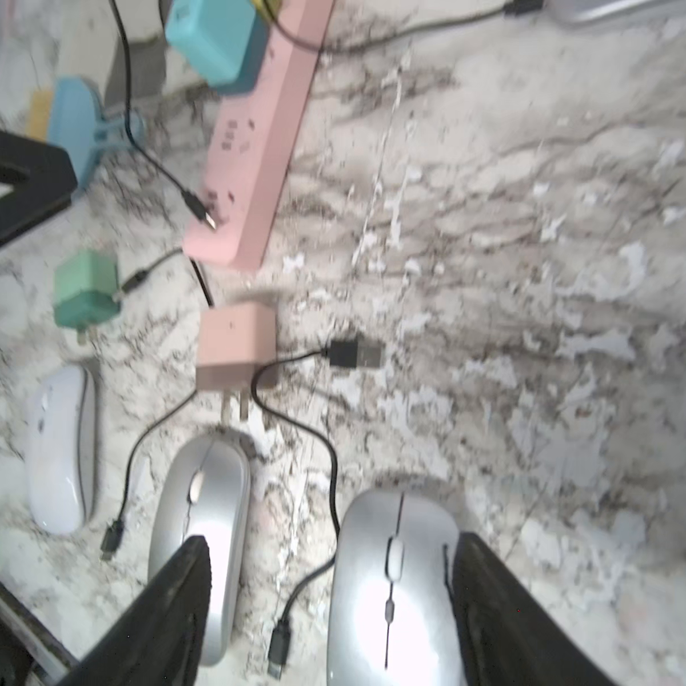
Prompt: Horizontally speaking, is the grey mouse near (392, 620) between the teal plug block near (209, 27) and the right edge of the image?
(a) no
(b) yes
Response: (b)

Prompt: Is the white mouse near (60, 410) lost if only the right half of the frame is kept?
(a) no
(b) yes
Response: (b)

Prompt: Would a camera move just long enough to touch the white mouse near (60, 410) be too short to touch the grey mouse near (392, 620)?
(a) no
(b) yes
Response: (a)

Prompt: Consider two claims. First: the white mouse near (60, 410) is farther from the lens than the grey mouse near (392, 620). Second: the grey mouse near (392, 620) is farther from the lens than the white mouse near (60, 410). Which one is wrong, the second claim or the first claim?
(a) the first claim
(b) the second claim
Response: (b)

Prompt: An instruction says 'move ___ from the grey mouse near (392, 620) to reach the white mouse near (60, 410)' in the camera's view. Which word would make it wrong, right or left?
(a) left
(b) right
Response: (b)

